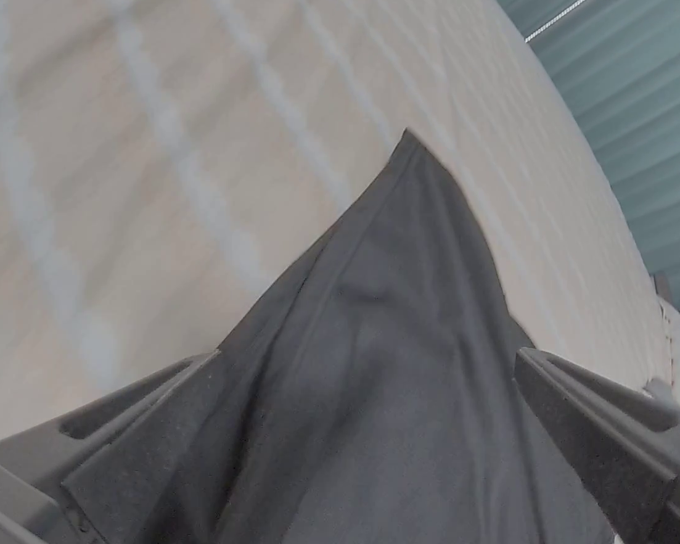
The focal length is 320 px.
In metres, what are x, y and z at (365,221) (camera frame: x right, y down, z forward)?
(0.016, -0.031, 0.196)

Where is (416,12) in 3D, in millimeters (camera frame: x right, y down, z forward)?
(101, -347, 333)

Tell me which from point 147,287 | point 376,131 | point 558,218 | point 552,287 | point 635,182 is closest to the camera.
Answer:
point 147,287

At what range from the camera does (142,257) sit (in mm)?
126

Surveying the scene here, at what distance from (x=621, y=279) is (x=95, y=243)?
35.53 inches

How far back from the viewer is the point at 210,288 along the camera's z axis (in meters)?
0.140

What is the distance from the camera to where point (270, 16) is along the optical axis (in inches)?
7.38

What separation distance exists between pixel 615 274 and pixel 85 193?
2.788 ft

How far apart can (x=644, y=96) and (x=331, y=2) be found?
57.34 inches

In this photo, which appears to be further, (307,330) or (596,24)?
(596,24)

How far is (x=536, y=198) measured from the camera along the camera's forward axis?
376 mm

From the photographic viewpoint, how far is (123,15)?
126 millimetres

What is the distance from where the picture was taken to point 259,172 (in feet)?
0.538

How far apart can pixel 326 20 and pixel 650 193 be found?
162.3 cm

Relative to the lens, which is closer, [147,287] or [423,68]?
[147,287]

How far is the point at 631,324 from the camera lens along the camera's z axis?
0.569 meters

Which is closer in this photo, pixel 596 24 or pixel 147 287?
pixel 147 287

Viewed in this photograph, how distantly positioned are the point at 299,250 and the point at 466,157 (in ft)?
0.714

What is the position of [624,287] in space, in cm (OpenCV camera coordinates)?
(66.9, 7.2, 60.3)

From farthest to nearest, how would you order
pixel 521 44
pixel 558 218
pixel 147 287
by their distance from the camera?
pixel 521 44 → pixel 558 218 → pixel 147 287

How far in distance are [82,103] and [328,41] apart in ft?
0.617

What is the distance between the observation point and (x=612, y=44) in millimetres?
799

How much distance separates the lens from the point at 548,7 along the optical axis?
86.1 cm
